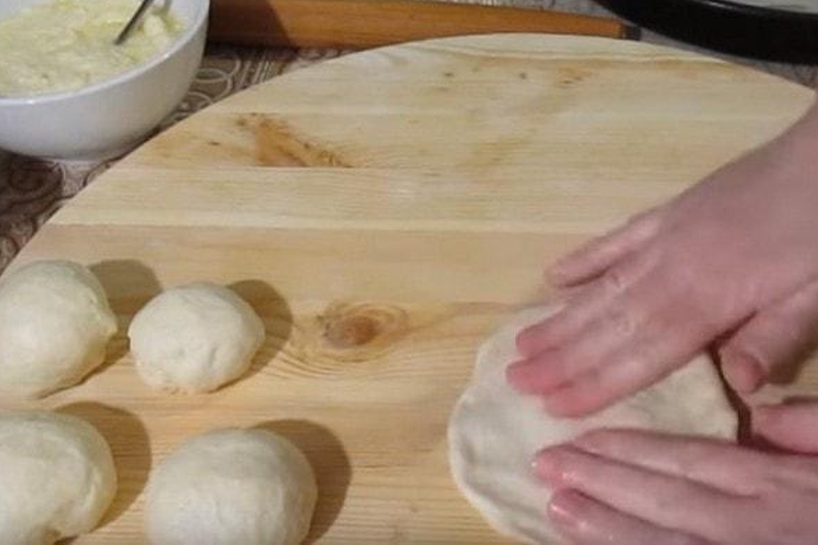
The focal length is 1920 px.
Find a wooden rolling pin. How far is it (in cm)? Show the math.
Location: (375, 18)
Edge pixels: (212, 18), (626, 31)
Span in pixels = √((626 - 212)² + (31 - 18)²) = 414 px
Actual span ≈ 22.9 cm
Depth = focal length × actual span / span in pixels = 1920 × 22.9 / 414 = 106.2 cm
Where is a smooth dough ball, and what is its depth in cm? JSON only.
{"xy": [43, 328], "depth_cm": 80.0}
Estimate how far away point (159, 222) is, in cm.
88.8
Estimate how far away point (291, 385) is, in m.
0.820
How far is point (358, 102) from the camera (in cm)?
93.8
